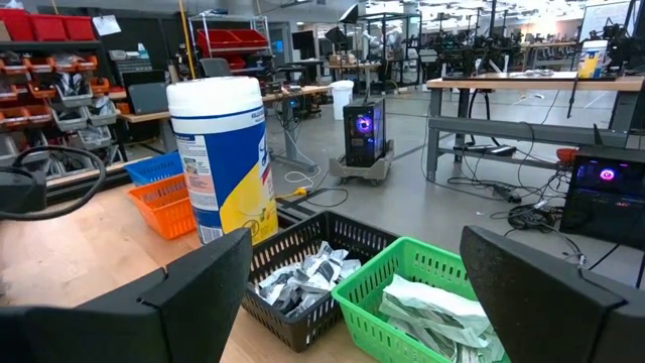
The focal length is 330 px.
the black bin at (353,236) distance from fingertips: 27.2 centimeters
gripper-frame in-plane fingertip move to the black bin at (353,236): 2.1 centimeters to the right, 13.5 centimeters down
